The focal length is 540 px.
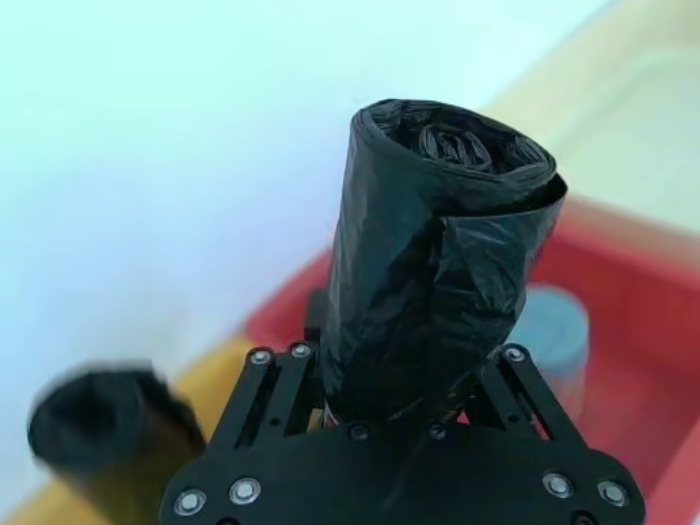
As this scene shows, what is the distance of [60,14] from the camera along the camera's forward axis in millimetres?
225

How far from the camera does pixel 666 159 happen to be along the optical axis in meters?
0.474

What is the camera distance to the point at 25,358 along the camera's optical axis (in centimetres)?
25.2

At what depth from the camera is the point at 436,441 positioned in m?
0.115

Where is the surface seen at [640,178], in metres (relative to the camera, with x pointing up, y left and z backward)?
(0.076, -0.262, -0.469)

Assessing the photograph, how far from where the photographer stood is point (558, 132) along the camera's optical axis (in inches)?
21.79

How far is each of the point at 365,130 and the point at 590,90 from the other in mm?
567

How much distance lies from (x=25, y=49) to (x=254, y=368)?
0.172 metres

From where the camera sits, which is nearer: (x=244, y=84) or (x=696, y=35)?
(x=244, y=84)

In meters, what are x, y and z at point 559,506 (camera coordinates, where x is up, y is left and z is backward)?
(-0.046, -0.040, -0.100)

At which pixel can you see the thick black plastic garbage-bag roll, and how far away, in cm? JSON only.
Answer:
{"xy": [445, 262], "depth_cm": 10.2}

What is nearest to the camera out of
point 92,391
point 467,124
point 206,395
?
point 467,124

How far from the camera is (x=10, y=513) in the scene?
0.265 meters

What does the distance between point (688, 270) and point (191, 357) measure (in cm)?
28.3

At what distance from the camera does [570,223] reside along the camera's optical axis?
0.322 m

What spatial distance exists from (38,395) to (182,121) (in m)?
0.152

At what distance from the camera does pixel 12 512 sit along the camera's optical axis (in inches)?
10.46

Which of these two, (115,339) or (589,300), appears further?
(589,300)
